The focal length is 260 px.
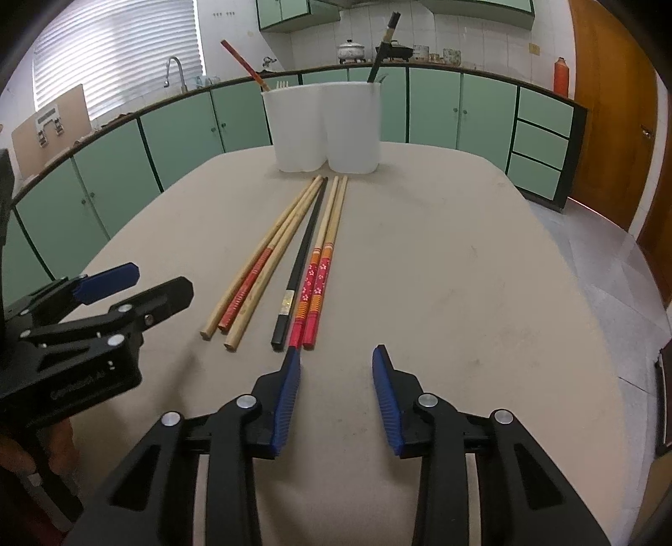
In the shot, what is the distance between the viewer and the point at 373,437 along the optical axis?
0.100 meters

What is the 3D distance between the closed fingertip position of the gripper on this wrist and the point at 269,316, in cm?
5.4

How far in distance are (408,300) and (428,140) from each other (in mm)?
1774

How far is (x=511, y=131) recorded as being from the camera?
1.090 m

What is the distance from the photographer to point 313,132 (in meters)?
0.286

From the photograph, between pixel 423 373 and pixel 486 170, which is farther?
pixel 486 170

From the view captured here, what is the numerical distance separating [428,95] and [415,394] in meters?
1.824

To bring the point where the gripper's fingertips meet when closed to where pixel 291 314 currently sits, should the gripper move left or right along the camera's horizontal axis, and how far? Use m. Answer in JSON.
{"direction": "left", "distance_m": 0.028}

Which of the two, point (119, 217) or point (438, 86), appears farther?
point (438, 86)

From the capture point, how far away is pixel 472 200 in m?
0.246

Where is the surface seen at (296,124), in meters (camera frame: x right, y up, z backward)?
(-0.049, 0.202, -0.274)

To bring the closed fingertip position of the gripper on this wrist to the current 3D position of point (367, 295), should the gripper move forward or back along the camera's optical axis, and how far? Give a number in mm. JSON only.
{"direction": "forward", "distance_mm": 33}

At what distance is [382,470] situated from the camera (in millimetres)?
89

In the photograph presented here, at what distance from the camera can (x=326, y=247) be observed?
19.5cm

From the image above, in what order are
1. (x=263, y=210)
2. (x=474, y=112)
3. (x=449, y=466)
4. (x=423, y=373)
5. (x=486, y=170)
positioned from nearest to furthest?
(x=449, y=466) < (x=423, y=373) < (x=263, y=210) < (x=486, y=170) < (x=474, y=112)

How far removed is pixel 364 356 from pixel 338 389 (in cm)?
2.3

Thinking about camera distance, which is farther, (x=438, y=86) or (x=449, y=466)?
(x=438, y=86)

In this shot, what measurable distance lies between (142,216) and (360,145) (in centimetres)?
34.3

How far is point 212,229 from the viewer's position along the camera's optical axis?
242 mm

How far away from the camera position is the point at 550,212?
47.10 inches

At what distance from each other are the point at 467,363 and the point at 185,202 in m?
0.381

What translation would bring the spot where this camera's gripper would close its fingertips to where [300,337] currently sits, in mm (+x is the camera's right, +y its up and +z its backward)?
(-21, 8, -10)

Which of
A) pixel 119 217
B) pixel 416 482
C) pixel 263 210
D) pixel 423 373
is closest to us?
pixel 416 482

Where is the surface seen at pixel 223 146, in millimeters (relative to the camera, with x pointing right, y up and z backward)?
(-737, 914, -1397)

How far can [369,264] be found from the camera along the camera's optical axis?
182mm

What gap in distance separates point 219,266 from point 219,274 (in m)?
0.010

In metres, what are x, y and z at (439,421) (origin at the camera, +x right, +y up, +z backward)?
(0.031, -0.041, -0.066)
